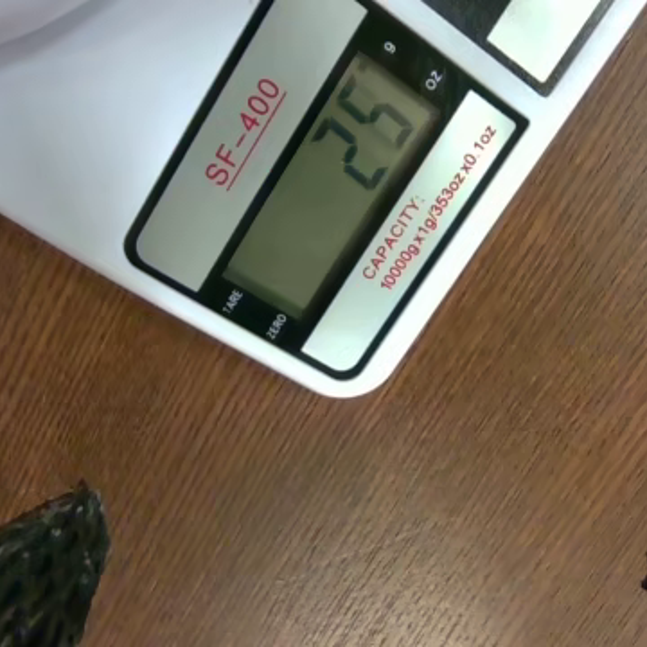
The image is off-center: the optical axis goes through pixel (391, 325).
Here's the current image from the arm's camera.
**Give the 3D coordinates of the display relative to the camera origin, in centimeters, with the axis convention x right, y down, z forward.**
(-0.4, -3.9, 11.6)

